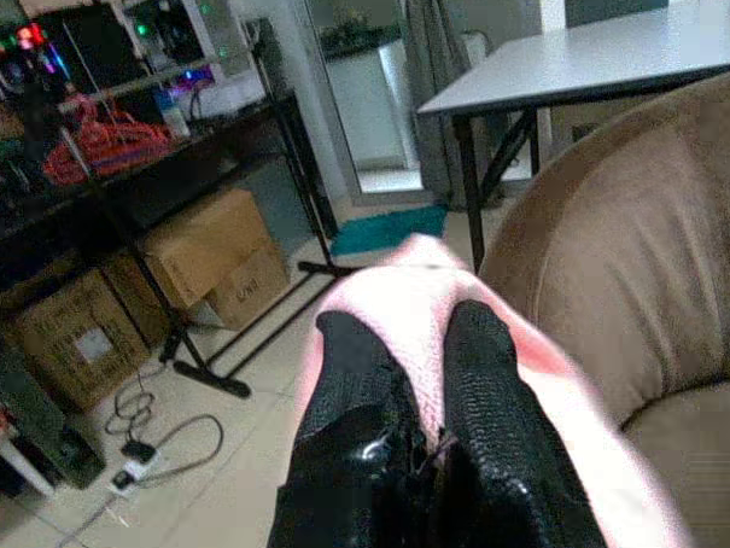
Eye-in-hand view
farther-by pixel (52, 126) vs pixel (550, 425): 43 inches
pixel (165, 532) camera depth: 43 inches
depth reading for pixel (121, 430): 56 inches
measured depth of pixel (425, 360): 3 inches
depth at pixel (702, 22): 35 inches
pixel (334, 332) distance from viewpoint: 3 inches
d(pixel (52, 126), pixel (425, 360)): 53 inches
